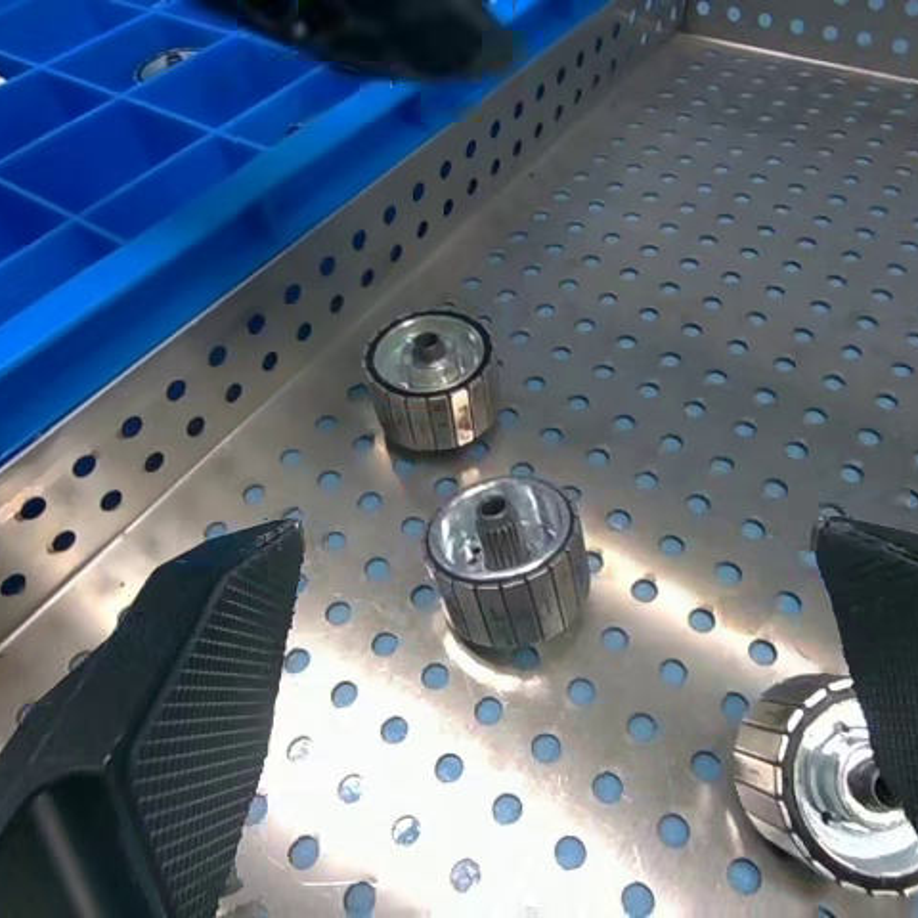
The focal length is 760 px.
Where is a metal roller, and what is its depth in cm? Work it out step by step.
Location: (505, 544)
Endpoints: (480, 482), (541, 642)
Size in pixels = sqrt((541 - 480)**2 + (642 - 482)**2) = 171 px
True size ~ 4.6 cm
Distance from the camera = focal length * true size / size in pixels = 760 * 4.6 / 171 = 20.4 cm
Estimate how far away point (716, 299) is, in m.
0.294
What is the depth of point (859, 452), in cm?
24.1
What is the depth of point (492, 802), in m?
0.182
